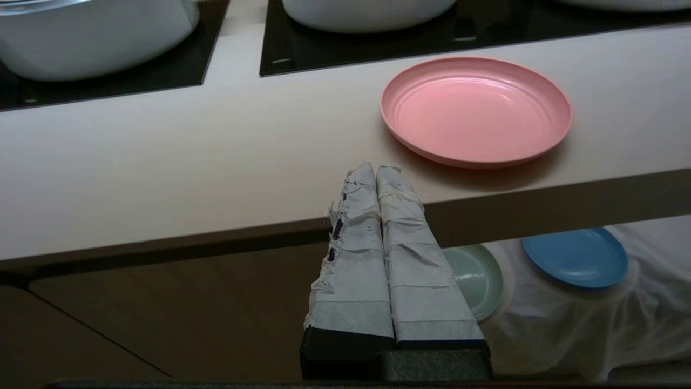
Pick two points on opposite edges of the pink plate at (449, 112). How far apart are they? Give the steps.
Physical size: about 19.1 cm
Endpoints: (381, 112), (572, 112)
Size in pixels = 572 - 381 = 191 px
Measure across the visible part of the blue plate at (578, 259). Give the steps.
Physical size: about 18.0 cm
Endpoints: (536, 265), (626, 254)
Size in pixels = sqrt((626 - 536)^2 + (265 - 254)^2) = 91 px
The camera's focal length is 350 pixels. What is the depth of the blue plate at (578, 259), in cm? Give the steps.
Distance from the camera = focal length * physical size / size in pixels = 350 * 18.0 / 91 = 69.2 cm
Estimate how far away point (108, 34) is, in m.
0.49
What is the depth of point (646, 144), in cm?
35.0
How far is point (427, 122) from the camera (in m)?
0.39
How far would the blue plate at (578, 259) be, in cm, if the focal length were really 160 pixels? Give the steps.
Distance from the camera = focal length * physical size / size in pixels = 160 * 18.0 / 91 = 31.6 cm
